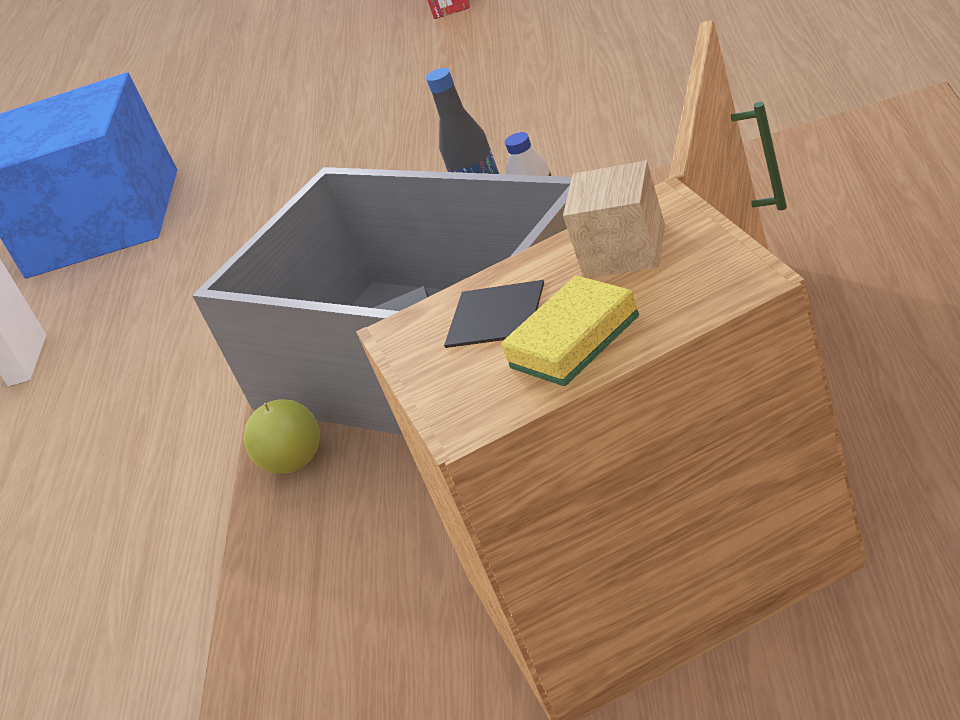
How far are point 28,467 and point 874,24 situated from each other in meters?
2.12

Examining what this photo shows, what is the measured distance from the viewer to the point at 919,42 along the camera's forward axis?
3.19 metres

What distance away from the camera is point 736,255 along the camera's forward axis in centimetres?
111.5

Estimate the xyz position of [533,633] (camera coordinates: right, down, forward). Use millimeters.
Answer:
(42, 215, 1132)

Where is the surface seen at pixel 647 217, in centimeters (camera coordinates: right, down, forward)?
(13.0, -11.1, 112.0)

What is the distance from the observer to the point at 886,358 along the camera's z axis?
143.3cm

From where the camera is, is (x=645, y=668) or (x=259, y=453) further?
(x=259, y=453)

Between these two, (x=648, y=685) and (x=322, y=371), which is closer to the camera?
(x=648, y=685)

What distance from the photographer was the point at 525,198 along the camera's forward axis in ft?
5.26

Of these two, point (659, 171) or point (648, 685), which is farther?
point (659, 171)

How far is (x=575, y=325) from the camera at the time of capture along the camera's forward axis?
1.06 meters

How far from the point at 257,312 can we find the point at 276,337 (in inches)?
1.40

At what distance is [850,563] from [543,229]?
0.48 meters

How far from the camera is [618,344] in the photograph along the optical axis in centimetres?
107.3

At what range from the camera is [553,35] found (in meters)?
3.82

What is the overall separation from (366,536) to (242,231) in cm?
213.1

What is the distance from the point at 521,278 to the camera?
3.888 feet
